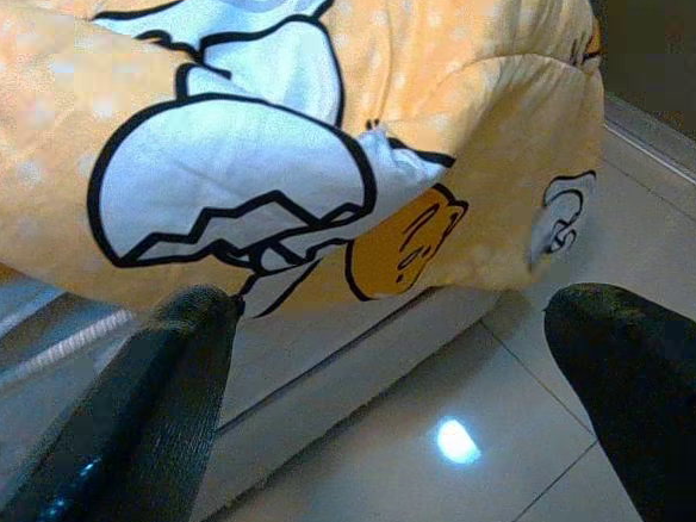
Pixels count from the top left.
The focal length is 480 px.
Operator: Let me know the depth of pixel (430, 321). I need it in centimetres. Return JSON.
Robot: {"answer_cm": 61.2}
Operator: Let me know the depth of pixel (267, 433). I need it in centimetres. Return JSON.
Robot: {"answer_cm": 56.7}
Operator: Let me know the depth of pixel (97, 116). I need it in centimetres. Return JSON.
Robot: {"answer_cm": 23.2}
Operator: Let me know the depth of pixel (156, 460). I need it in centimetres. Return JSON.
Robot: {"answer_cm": 6.5}
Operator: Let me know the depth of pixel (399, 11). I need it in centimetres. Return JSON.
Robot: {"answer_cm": 29.2}
